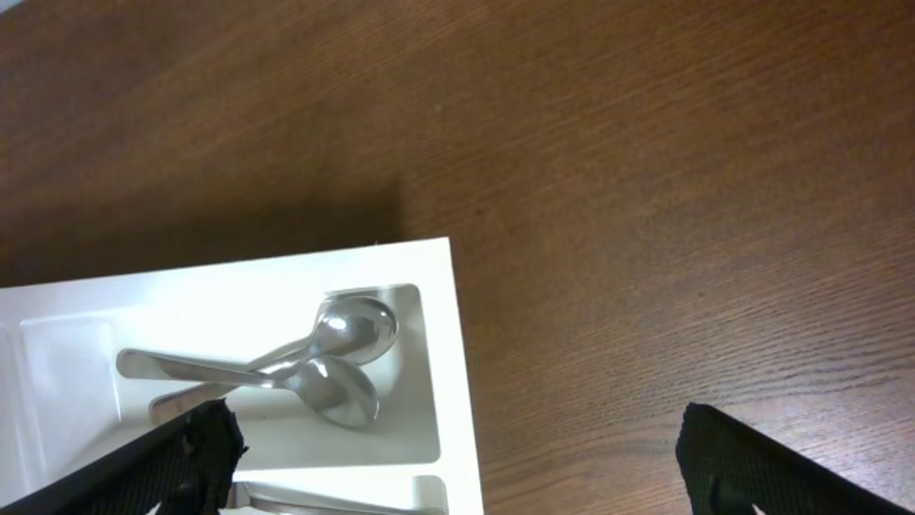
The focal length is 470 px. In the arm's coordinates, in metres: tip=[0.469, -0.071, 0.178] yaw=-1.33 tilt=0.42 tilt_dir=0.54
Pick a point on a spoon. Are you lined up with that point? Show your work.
Spoon: at (325, 379)
Spot straight below the gripper: (495, 306)
Gap right in the image ~ -0.101 m
Gap up in the image ~ -0.045 m
Image right, in the arm's axes = (cos(yaw), sin(yaw)) = (cos(-1.33), sin(-1.33)) = (0.238, -0.971)
Image up, in the arm's axes = (-sin(yaw), cos(yaw)) = (0.971, 0.238)
Move = gap right * image right + gap up * image up = -0.101 * (0.238, -0.971) + (-0.045) * (0.971, 0.238) = (-0.068, 0.087) m
Goal = tip + move = (0.469, -0.071) + (-0.068, 0.087) = (0.401, 0.016) m
Length of the move = sqrt((-0.068)**2 + 0.087**2) = 0.110 m
Lined up (within 0.02 m)? 0.110 >= 0.02, so no
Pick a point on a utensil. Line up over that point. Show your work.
Utensil: at (353, 334)
Spot straight below the gripper: (495, 306)
Gap right in the image ~ -0.081 m
Gap up in the image ~ -0.016 m
Image right, in the arm's axes = (cos(yaw), sin(yaw)) = (cos(-1.33), sin(-1.33)) = (0.238, -0.971)
Image up, in the arm's axes = (-sin(yaw), cos(yaw)) = (0.971, 0.238)
Move = gap right * image right + gap up * image up = -0.081 * (0.238, -0.971) + (-0.016) * (0.971, 0.238) = (-0.035, 0.075) m
Goal = tip + move = (0.469, -0.071) + (-0.035, 0.075) = (0.434, 0.004) m
Length of the move = sqrt((-0.035)**2 + 0.075**2) = 0.083 m
Already lined up (within 0.02 m)? 0.083 >= 0.02, so no
